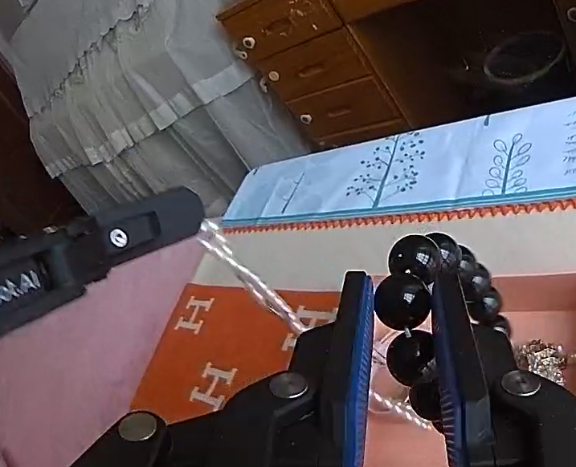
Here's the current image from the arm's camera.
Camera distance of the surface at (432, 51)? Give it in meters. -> 1.32 metres.
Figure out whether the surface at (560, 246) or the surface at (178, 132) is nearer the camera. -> The surface at (560, 246).
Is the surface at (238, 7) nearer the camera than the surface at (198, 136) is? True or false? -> True.
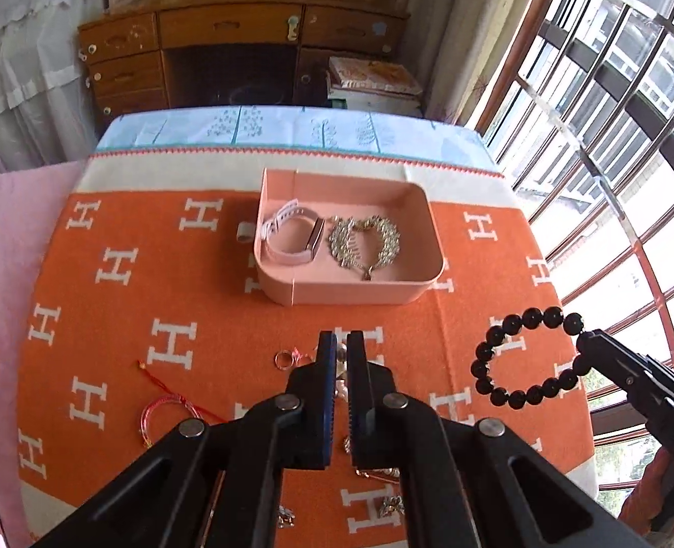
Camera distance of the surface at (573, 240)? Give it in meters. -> 0.56 metres.
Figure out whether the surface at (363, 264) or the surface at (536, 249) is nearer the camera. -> The surface at (363, 264).
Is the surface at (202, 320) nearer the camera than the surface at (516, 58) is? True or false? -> True.
